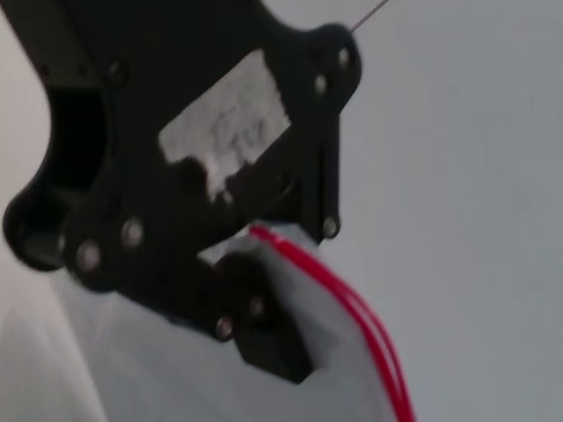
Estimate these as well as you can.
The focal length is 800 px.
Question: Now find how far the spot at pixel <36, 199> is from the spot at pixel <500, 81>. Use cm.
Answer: I'd say 34.5 cm.

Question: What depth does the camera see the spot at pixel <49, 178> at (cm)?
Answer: The depth is 15.7 cm.

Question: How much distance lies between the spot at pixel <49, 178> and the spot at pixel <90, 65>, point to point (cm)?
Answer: Roughly 3.2 cm.

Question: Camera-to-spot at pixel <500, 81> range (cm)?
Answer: Estimated at 44.8 cm.

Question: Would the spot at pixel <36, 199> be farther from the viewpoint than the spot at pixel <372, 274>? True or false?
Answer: False.

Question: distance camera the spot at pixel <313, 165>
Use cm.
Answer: Estimated at 18.6 cm.

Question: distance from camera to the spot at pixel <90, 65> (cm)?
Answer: About 13.5 cm from the camera.

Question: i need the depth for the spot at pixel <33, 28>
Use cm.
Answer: The depth is 14.0 cm.

